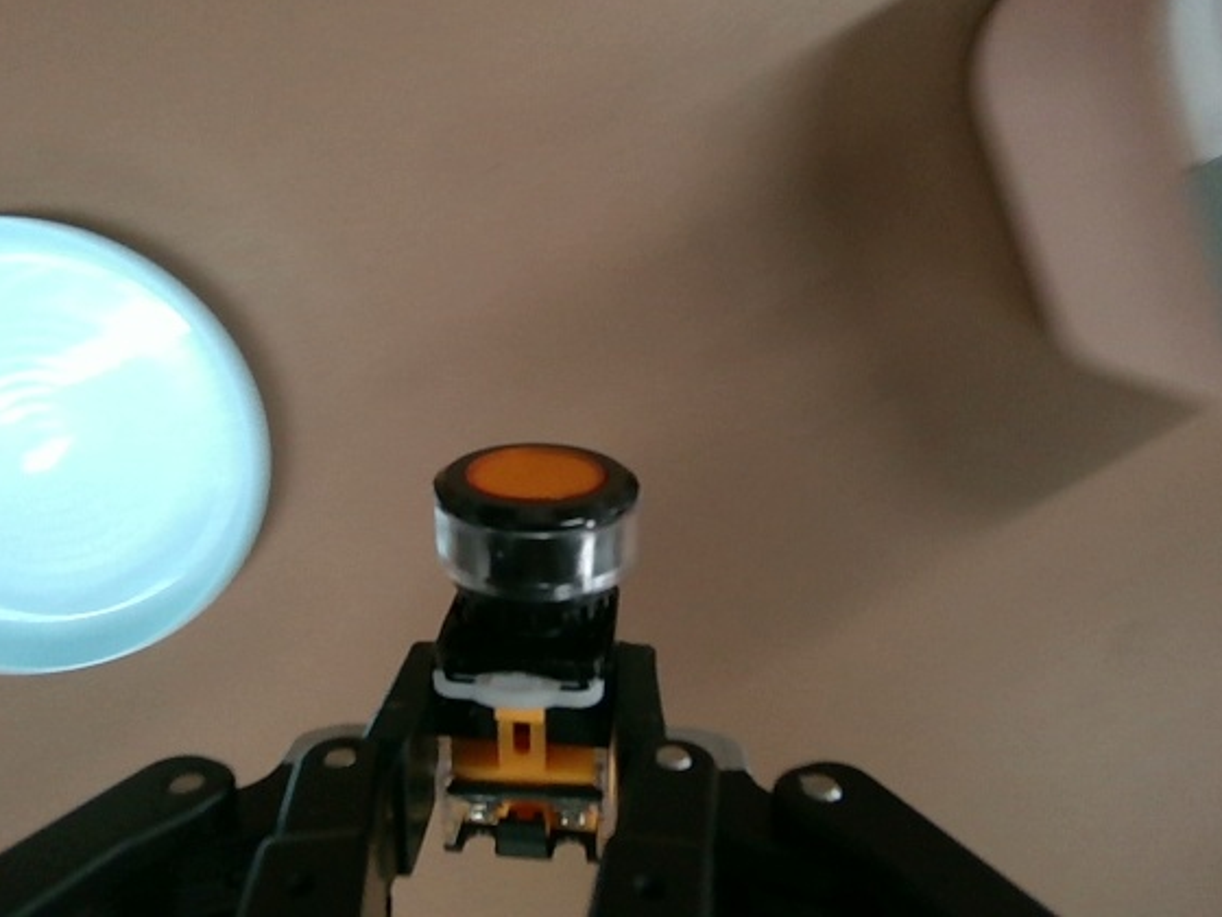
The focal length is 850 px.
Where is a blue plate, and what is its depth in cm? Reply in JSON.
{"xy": [73, 431], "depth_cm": 34.3}
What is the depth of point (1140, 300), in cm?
33.5
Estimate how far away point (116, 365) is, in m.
0.340
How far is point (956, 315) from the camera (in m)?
0.404
